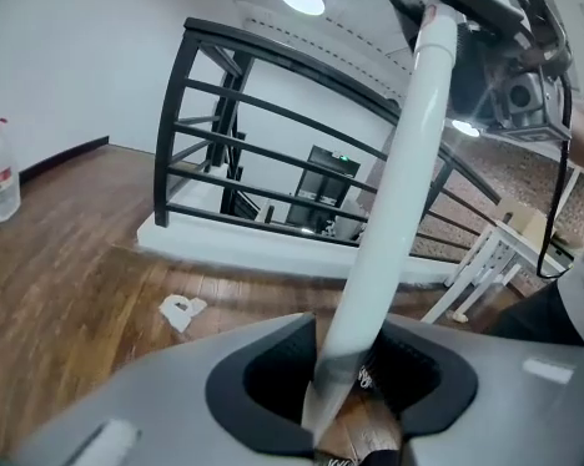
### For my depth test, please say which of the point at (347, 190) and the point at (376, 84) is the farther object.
the point at (347, 190)

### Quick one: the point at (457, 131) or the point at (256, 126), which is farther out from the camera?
the point at (256, 126)

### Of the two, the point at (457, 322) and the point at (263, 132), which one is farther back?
the point at (263, 132)

